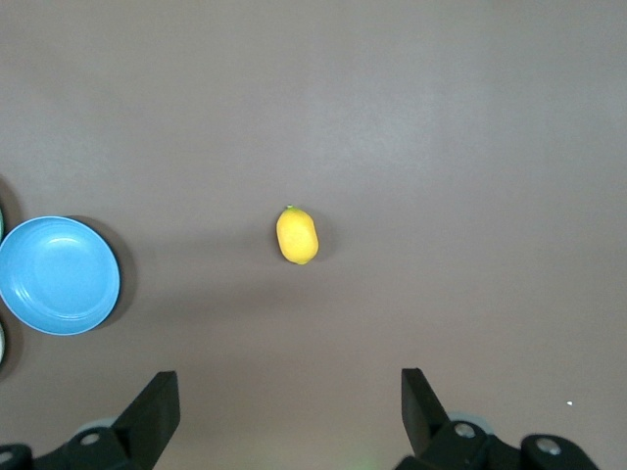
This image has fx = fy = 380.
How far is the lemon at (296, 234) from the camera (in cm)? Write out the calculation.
True size ≈ 8.9 cm
Edges: (291, 206), (302, 263)
Size in pixels = √((302 - 291)² + (263 - 206)²) = 58 px
Depth = focal length · true size / size in pixels = 380 · 8.9 / 58 = 58.3 cm
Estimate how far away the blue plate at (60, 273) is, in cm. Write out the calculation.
True size ≈ 19.4 cm
Edges: (60, 217), (60, 334)
Size in pixels = 334 - 217 = 117 px
Depth = focal length · true size / size in pixels = 380 · 19.4 / 117 = 63.0 cm
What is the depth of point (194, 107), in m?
0.589
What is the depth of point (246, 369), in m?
0.651
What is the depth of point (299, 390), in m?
0.656
